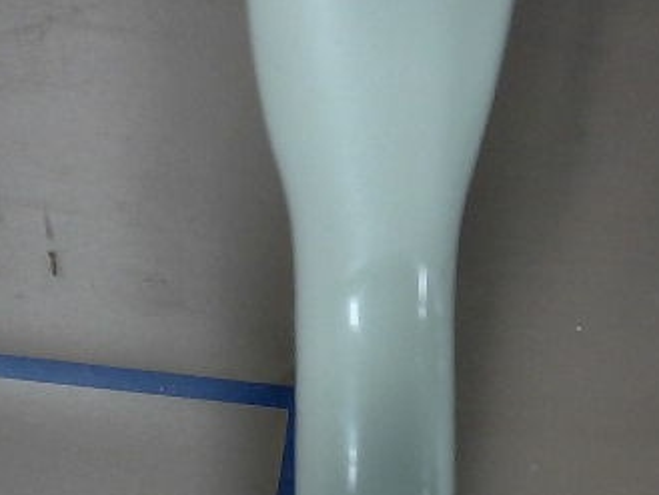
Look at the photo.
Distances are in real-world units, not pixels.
Distance from the spot at pixel 643,287 to the spot at pixel 255,227? Spell it out.

fifteen centimetres

Need to know if the spot at pixel 307,43 is further from the camera than the spot at pixel 615,491. True or false?

false

I'm wondering how far the spot at pixel 191,473 is from the spot at pixel 77,49. Spell it out.

seventeen centimetres

Estimate how far from the lens the spot at pixel 255,227 is. Spell it out.

thirty-five centimetres

From the camera, how far is the spot at pixel 77,49? Spell it out.

thirty-three centimetres

